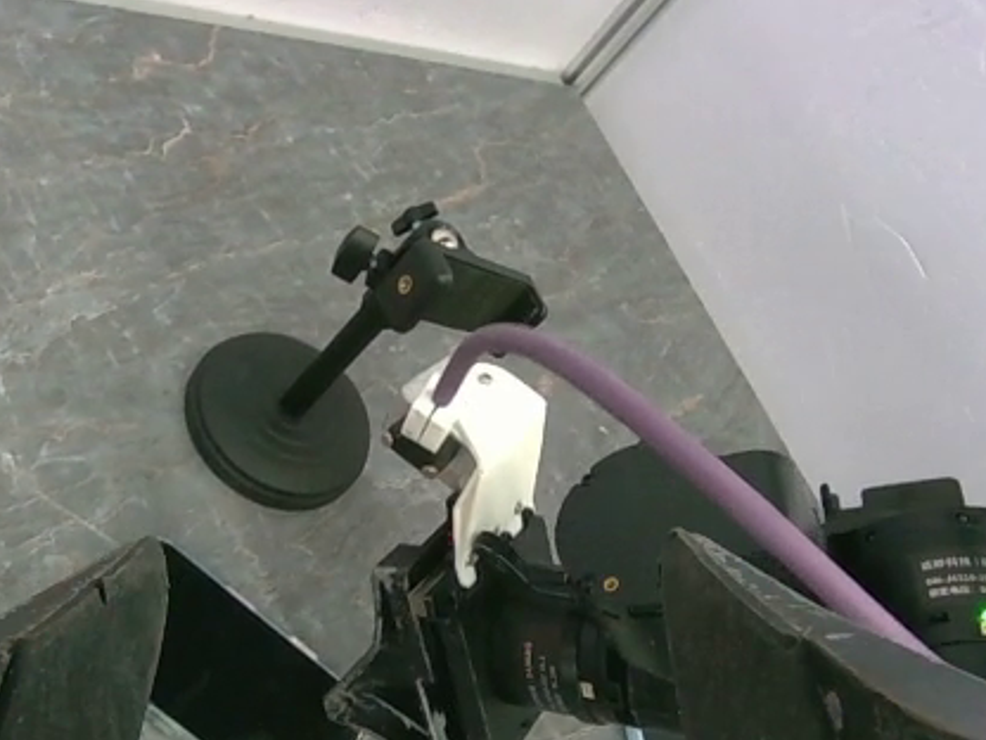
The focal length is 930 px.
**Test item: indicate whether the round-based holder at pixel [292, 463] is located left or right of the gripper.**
left

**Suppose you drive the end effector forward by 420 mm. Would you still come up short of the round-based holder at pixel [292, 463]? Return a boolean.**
false

